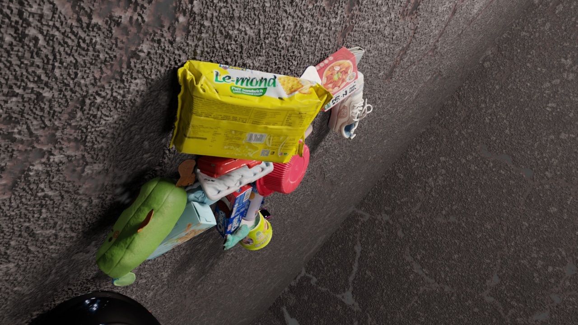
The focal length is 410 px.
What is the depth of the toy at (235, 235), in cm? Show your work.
Opposite edges: (223, 245), (249, 228)
True size ≈ 8.6 cm
Apparent size = sqrt((249 - 223)^2 + (245 - 228)^2) = 31 px
Distance from the camera = focal length * true size / apparent size = 410 * 8.6 / 31 = 113.7 cm
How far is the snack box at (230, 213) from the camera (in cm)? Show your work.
Opposite edges: (249, 184), (222, 237)
True size ≈ 15.3 cm
Apparent size = sqrt((249 - 222)^2 + (237 - 184)^2) = 59 px
Distance from the camera = focal length * true size / apparent size = 410 * 15.3 / 59 = 106.3 cm
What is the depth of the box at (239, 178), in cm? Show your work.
Opposite edges: (196, 162), (273, 168)
True size ≈ 16.4 cm
Apparent size = sqrt((273 - 196)^2 + (168 - 162)^2) = 77 px
Distance from the camera = focal length * true size / apparent size = 410 * 16.4 / 77 = 87.3 cm
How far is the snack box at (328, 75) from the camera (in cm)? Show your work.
Opposite edges: (310, 81), (360, 47)
True size ≈ 13.4 cm
Apparent size = sqrt((360 - 310)^2 + (81 - 47)^2) = 60 px
Distance from the camera = focal length * true size / apparent size = 410 * 13.4 / 60 = 91.6 cm
